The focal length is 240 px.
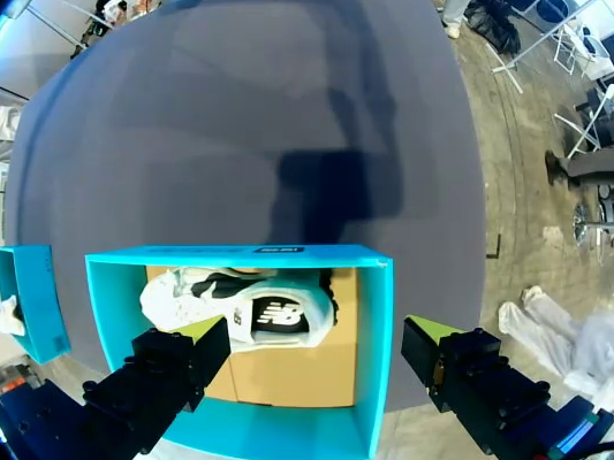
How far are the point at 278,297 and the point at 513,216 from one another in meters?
1.541

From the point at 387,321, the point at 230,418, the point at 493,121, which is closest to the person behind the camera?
the point at 387,321

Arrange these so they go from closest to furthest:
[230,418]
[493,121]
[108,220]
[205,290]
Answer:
[205,290] < [230,418] < [108,220] < [493,121]

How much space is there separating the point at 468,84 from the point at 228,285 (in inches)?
66.38

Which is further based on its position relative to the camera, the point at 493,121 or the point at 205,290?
the point at 493,121

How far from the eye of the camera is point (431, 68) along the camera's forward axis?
341 millimetres

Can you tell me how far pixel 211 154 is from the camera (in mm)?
355

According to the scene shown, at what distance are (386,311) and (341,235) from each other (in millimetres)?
159

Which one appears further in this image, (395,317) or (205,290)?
(395,317)

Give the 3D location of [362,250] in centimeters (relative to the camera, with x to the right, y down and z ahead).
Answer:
(6.1, 2.2, 26.5)

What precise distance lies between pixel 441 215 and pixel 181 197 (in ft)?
1.377

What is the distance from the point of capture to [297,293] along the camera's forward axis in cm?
25.8

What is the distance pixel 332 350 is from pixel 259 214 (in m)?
0.238

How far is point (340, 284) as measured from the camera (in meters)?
0.348

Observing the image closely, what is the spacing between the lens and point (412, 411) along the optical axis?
113.4 centimetres

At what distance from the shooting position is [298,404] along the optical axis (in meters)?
0.350

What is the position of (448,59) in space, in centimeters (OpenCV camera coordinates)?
(28.2, -34.6, 33.9)

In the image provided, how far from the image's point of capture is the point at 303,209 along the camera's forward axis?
0.352m

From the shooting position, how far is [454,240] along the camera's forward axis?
34.6 cm

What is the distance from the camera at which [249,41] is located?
13.76 inches

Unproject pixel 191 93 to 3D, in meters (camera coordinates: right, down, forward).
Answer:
(-0.210, -0.244, 0.354)

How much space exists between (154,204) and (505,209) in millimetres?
1633

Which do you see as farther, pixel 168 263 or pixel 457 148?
pixel 457 148
